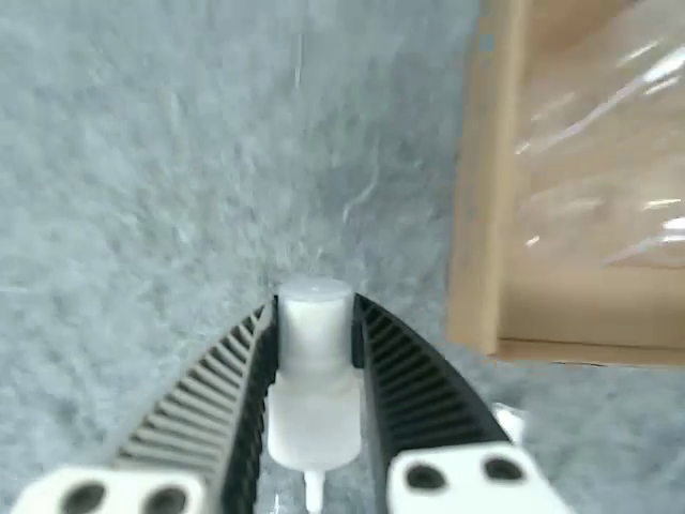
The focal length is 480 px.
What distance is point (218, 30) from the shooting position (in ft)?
0.784

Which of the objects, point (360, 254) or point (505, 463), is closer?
point (505, 463)

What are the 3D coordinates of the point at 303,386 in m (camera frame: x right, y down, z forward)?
(-0.010, 0.034, 0.131)

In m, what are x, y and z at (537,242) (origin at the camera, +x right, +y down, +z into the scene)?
(0.098, -0.009, 0.241)

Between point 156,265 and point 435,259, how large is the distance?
13.7 centimetres

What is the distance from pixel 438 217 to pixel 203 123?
0.411 ft

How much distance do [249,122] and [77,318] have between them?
0.126 m

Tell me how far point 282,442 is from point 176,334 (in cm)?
11.9

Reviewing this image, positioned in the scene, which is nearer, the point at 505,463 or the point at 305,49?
the point at 505,463

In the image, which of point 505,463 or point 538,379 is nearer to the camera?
point 505,463

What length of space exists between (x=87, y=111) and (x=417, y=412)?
0.223m

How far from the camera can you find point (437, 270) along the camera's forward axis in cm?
24.3

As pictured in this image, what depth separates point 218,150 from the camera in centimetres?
23.8

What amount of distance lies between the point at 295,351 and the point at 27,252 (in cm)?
17.5

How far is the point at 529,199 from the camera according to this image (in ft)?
0.794

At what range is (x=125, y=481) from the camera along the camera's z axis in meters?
0.074

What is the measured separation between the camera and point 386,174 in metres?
0.242

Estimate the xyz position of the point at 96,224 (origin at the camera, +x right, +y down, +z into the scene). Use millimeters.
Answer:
(-118, -18, 235)

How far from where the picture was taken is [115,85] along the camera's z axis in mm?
236

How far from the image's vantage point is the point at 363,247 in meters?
0.241

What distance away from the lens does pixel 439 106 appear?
244 mm
